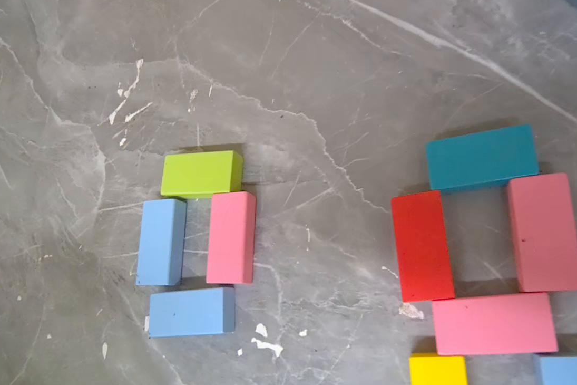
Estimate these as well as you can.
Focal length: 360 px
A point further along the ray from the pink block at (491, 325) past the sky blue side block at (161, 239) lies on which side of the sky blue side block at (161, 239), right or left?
left
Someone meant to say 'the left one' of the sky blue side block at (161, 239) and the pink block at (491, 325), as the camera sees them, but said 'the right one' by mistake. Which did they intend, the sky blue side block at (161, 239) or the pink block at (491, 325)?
the sky blue side block
